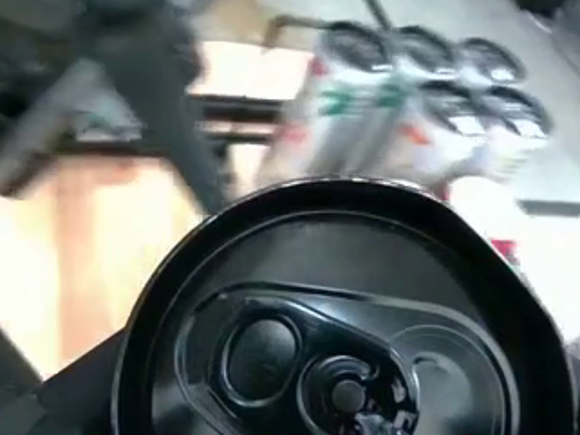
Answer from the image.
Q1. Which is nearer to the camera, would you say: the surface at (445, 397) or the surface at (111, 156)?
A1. The surface at (445, 397).

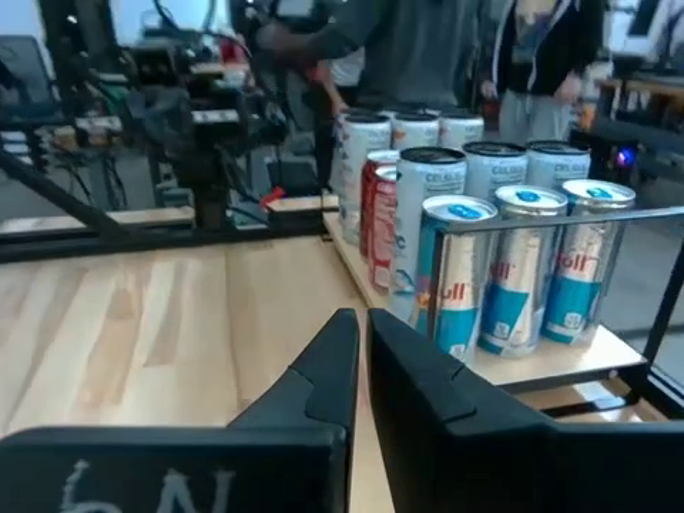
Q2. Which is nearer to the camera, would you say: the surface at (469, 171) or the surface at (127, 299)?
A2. The surface at (469, 171).

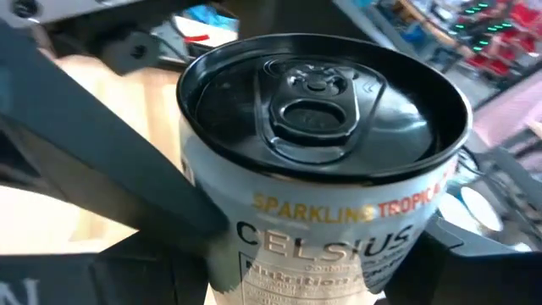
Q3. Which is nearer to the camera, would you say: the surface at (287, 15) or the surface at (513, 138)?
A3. The surface at (287, 15).

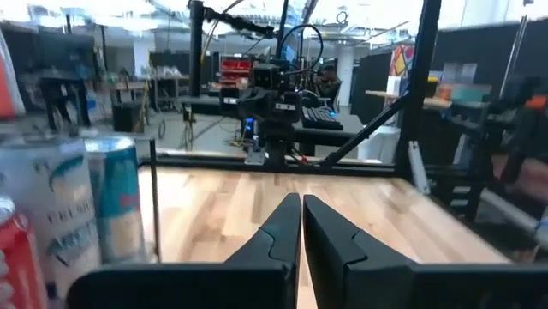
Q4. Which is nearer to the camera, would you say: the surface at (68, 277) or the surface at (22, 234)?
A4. The surface at (22, 234).

